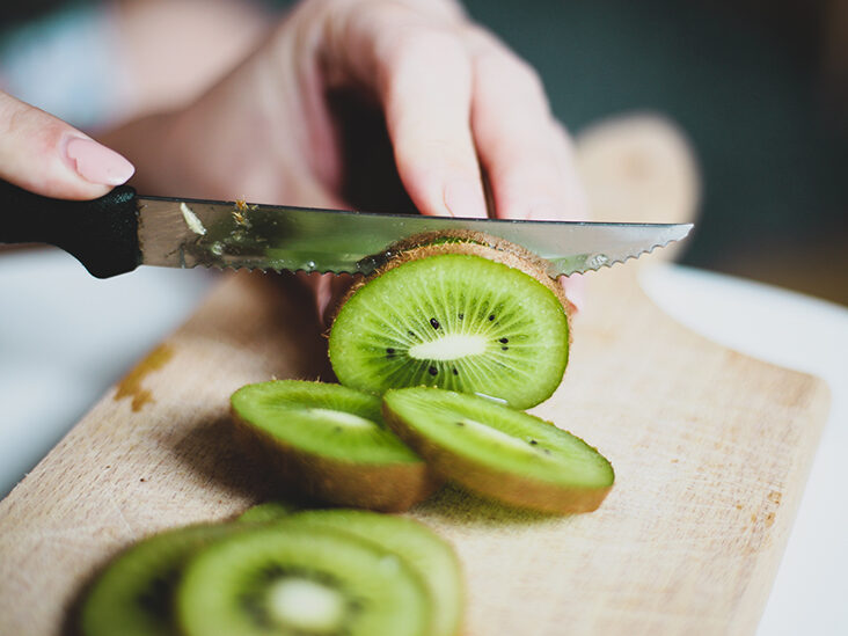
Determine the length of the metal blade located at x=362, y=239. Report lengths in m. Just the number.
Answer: 0.115
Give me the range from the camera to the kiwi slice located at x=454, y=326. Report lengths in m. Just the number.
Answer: 0.252
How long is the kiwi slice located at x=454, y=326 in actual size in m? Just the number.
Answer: 0.047
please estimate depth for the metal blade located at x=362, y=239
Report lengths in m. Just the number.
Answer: 0.263
